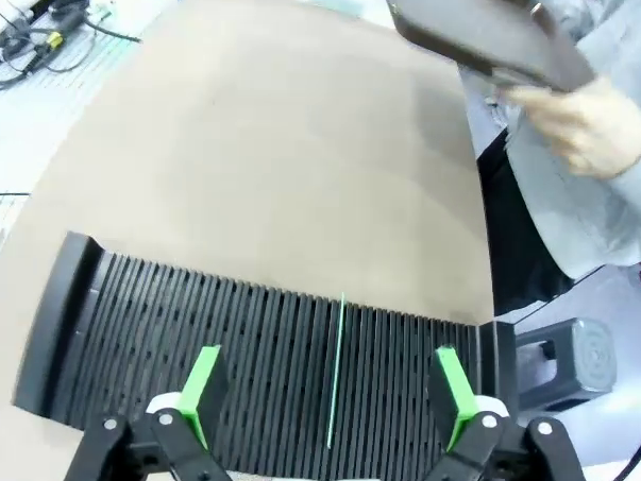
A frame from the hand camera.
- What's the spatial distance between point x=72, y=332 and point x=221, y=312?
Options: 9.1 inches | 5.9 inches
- 5.9 inches
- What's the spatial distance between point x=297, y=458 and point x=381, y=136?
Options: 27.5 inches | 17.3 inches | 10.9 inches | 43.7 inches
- 17.3 inches
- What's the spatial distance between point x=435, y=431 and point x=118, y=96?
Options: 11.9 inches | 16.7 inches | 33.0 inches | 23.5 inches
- 23.5 inches
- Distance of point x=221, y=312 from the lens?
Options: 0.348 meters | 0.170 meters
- 0.348 meters
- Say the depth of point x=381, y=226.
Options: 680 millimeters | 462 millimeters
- 462 millimeters
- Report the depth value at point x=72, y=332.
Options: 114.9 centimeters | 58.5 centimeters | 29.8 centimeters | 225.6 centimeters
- 29.8 centimeters
